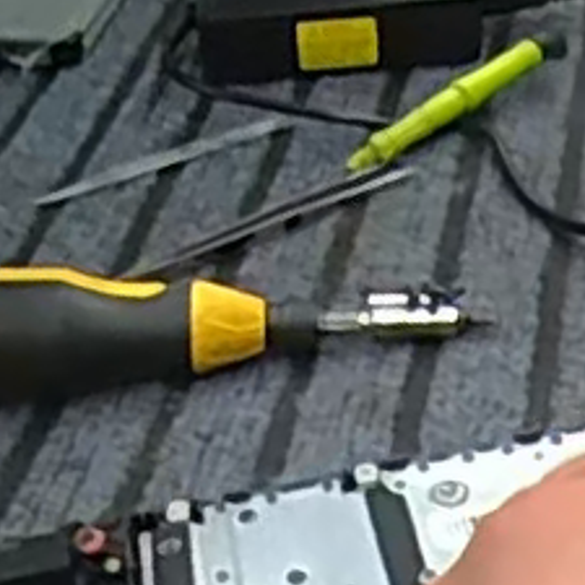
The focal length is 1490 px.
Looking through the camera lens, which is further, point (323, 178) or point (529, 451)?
point (323, 178)

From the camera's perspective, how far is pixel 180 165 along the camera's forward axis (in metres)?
0.544

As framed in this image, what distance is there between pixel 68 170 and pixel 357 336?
0.516ft

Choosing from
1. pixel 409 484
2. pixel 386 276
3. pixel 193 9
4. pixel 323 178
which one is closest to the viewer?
pixel 409 484

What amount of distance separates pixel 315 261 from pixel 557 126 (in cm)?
11.0

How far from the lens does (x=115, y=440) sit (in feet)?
1.414

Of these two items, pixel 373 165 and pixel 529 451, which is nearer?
pixel 529 451

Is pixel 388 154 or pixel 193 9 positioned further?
pixel 193 9

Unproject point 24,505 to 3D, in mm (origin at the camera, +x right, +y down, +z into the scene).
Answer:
(-72, 58, 415)

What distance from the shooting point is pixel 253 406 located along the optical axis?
1.425 ft

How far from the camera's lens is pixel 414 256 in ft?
1.581

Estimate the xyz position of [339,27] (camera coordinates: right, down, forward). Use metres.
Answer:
(0.018, -0.101, 0.564)

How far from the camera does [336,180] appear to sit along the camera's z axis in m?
0.512

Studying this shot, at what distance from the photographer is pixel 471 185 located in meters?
0.509

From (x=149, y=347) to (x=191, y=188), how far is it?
107 millimetres

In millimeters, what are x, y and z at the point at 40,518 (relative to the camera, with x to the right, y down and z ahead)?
(-67, 60, 409)

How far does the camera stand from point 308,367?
1.448 ft

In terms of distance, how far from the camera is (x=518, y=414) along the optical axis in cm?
41.9

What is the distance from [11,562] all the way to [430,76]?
0.276 metres

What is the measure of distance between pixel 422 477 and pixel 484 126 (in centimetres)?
17.7

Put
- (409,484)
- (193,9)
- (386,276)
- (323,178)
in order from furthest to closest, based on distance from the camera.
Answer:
(193,9) → (323,178) → (386,276) → (409,484)

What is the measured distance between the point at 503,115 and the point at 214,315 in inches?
6.45

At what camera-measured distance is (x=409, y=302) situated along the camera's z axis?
444 mm
